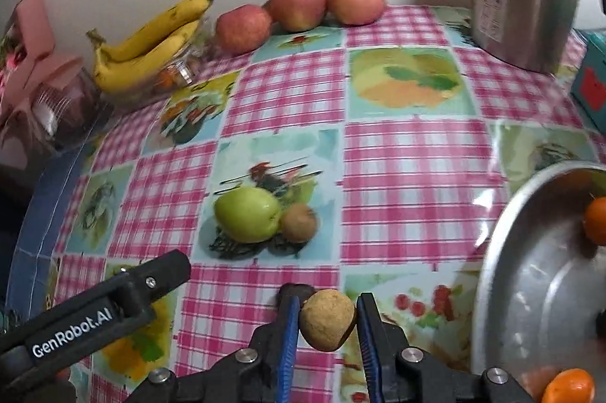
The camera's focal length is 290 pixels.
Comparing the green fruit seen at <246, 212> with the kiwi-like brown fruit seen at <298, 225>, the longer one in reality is the green fruit.
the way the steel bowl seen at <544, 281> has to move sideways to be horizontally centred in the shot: left.
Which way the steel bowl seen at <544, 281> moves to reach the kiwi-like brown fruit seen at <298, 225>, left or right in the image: left.
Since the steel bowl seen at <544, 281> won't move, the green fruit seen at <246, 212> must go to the right in the image to meet it.
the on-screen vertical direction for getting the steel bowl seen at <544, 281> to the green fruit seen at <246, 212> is up
